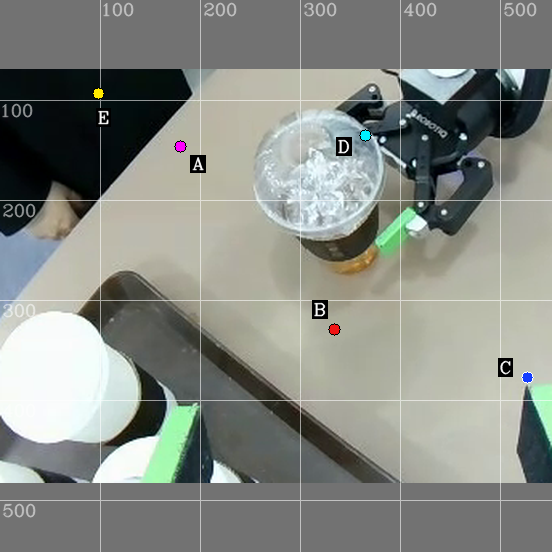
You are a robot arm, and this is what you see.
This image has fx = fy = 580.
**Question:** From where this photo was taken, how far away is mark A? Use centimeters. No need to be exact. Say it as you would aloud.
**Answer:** Sixty-two centimetres

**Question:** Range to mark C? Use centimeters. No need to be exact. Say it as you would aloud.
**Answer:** Forty-five centimetres

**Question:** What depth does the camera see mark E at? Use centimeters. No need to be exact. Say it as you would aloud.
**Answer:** Sixty-one centimetres

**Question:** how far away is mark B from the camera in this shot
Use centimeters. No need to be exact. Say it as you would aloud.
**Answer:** Fifty-one centimetres

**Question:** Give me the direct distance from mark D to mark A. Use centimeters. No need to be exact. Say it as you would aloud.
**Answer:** Twenty-nine centimetres

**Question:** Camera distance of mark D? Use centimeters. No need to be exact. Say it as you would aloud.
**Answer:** Thirty-eight centimetres

